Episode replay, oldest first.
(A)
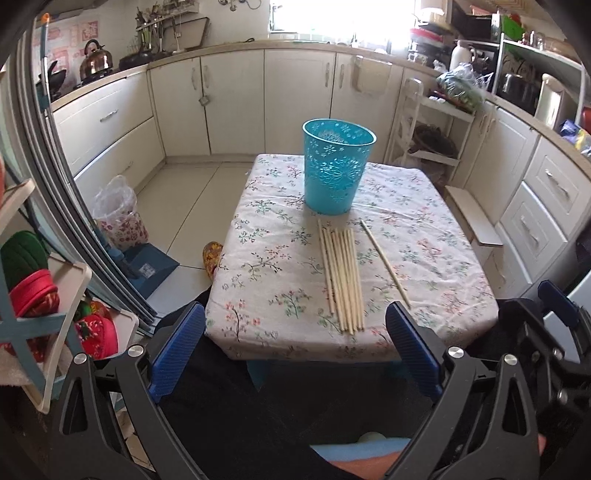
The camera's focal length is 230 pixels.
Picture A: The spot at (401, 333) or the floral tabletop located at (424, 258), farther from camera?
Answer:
The floral tabletop located at (424, 258).
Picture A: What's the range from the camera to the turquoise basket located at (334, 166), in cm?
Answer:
Approximately 35.6 cm.
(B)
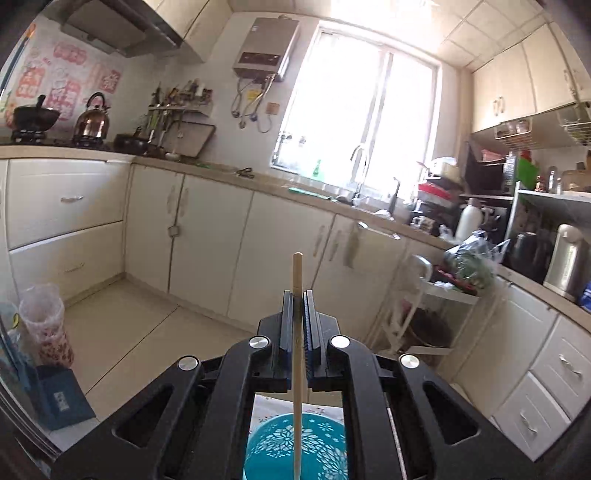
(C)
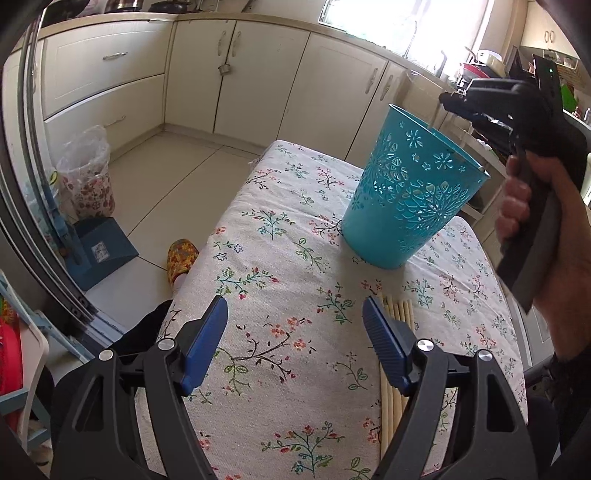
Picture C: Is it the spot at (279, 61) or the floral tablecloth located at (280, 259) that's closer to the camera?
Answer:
The floral tablecloth located at (280, 259).
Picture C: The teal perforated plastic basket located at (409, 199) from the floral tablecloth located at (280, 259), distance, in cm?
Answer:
Approximately 13.4 cm.
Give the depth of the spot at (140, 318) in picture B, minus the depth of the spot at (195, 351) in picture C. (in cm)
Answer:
86.9 cm.
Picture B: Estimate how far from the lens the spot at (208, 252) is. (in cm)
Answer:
Approximately 105.7 cm.
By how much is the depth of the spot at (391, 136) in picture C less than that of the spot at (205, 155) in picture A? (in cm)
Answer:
119.8 cm.
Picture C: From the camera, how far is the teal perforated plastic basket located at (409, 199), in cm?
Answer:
Approximately 18.5 cm.
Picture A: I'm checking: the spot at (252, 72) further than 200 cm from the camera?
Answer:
Nope.
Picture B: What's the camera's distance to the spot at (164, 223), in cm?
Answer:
Approximately 104.3 cm.
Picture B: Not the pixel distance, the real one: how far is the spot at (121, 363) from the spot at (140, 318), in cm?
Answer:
Approximately 33.7 cm.
